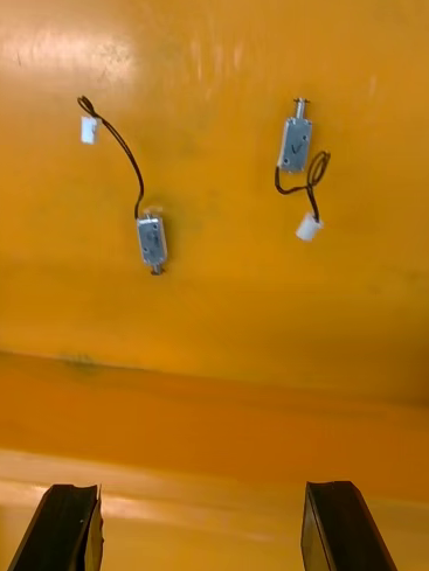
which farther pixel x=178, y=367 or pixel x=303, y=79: pixel x=178, y=367
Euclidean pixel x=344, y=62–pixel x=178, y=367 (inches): 6.3
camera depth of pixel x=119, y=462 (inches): 7.3
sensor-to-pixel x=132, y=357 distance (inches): 9.4
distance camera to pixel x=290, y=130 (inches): 7.3
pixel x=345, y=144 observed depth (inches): 7.8
